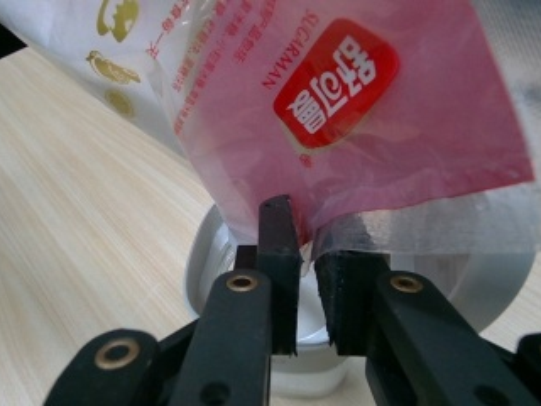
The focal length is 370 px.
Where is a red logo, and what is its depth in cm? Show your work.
Position in the image: (342, 76)
Endpoints: (295, 136), (373, 36)
Size in pixels = sqrt((373 - 295)^2 + (136 - 36)^2) = 127 px
True size ≈ 2.6 cm
Distance = focal length * true size / size in pixels = 370 * 2.6 / 127 = 7.6 cm
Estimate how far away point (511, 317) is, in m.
0.229
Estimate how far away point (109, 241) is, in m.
0.290
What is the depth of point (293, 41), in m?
0.074
